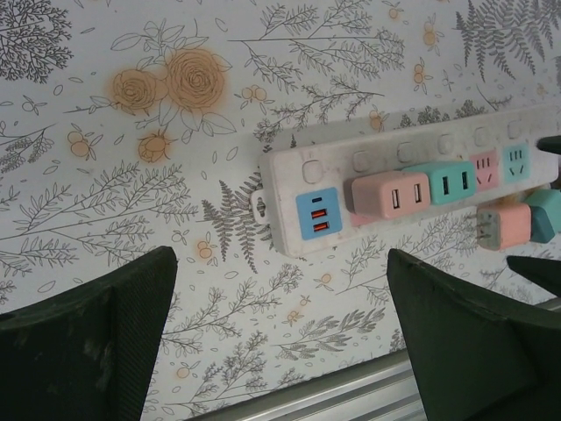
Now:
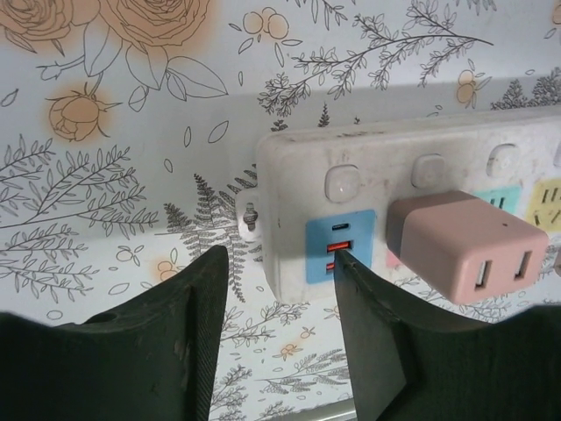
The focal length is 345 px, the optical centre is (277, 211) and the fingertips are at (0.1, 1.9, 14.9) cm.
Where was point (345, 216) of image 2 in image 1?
[318, 192]
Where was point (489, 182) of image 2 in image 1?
[401, 165]
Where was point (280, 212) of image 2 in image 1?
[279, 191]
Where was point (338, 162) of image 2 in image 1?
[308, 159]
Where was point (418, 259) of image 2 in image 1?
[362, 205]
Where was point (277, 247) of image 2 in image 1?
[281, 215]
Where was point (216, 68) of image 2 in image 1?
[229, 118]
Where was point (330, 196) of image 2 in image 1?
[306, 179]
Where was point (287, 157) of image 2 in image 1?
[279, 157]
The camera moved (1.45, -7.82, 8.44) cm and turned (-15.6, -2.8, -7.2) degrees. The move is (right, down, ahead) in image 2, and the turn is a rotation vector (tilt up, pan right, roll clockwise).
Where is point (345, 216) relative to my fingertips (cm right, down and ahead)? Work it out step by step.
Same point in image 1: (318, 192)
Lens distortion: small
Without the rotation = (318, 192) rotated by (15.6, 2.8, 7.2) degrees = (346, 100)
Parallax in y = 100 - 216 = -116 px
Pixels from centre = 100 - 211 = -111 px
Depth = (focal length * move down - pixels from centre * move ahead) / parallax = (345 * (-7.82) - (-111) * 8.44) / (-116) = (-2697.9 - (-936.84)) / (-116) = -1761.06 / (-116) = 15.2 cm
Right of the camera = (x - centre x) * depth / focal length = (345 - 277) * 15.2 / 345 = 3.0 cm
Down from the camera = (y - centre y) * depth / focal length = (216 - 211) * 15.2 / 345 = 0.2 cm
Offset = (right, down, depth) - fingertips = (3.0, 0.2, 15.2) - (0.1, 1.9, 14.9) = (2.9, -1.7, 0.3) cm
If I closed now, would that point be between the fingertips? maybe
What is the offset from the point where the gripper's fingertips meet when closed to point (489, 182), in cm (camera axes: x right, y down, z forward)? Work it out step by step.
Same point in image 1: (401, 165)
Lens distortion: small
Without the rotation = (401, 165) rotated by (15.6, 2.8, 7.2) degrees = (442, 81)
Parallax in y = 81 - 182 = -101 px
Pixels from centre = 81 - 211 = -130 px
Depth = (focal length * move down - pixels from centre * move ahead) / parallax = (345 * (-7.82) - (-130) * 8.44) / (-101) = (-2697.9 - (-1097.2)) / (-101) = -1600.7 / (-101) = 15.8 cm
Right of the camera: about 9.9 cm
Down from the camera: about -1.3 cm
Offset = (right, down, depth) - fingertips = (9.9, -1.3, 15.8) - (0.1, 1.9, 14.9) = (9.8, -3.2, 0.9) cm
If I closed now, would that point be between the fingertips? no
